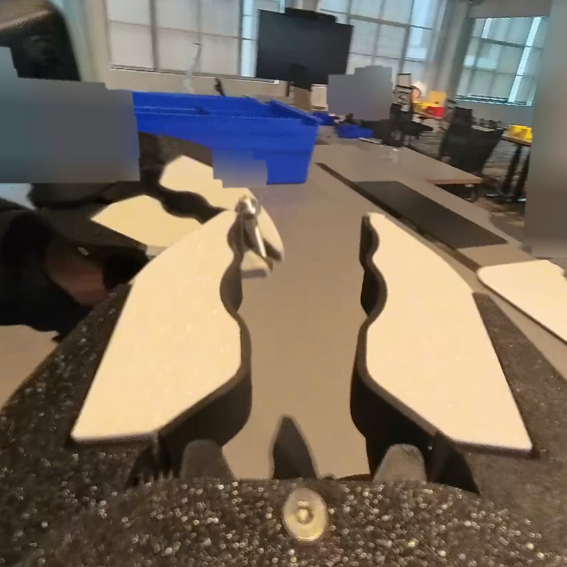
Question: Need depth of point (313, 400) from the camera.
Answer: 25.0 centimetres.

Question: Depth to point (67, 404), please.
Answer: 7.0 centimetres.

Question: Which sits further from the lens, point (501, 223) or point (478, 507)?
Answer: Point (501, 223).

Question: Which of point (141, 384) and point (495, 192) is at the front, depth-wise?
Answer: Point (141, 384).

